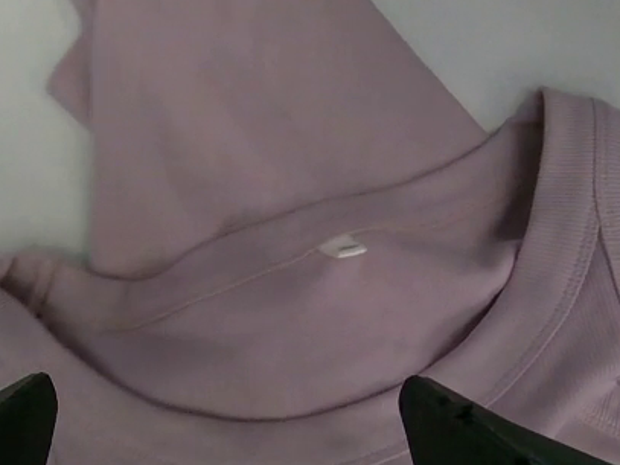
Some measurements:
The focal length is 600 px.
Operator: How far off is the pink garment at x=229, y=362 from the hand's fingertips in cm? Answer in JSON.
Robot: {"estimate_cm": 7.2}
